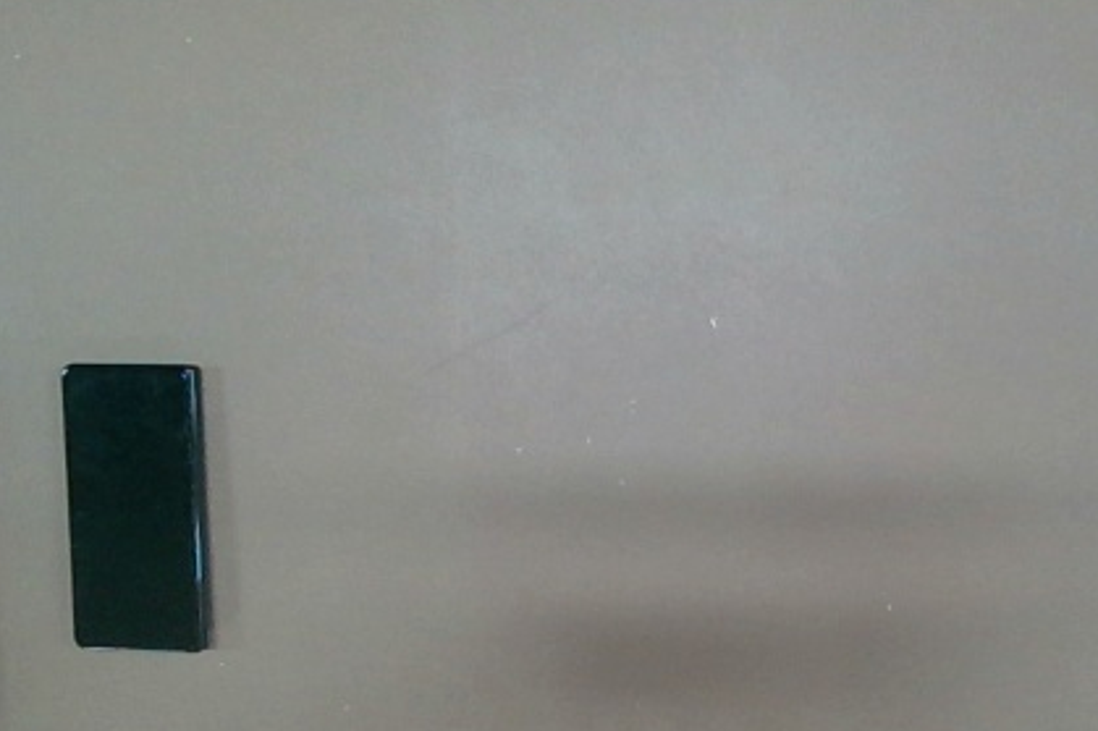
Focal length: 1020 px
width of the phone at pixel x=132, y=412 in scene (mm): 75
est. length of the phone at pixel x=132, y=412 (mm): 154
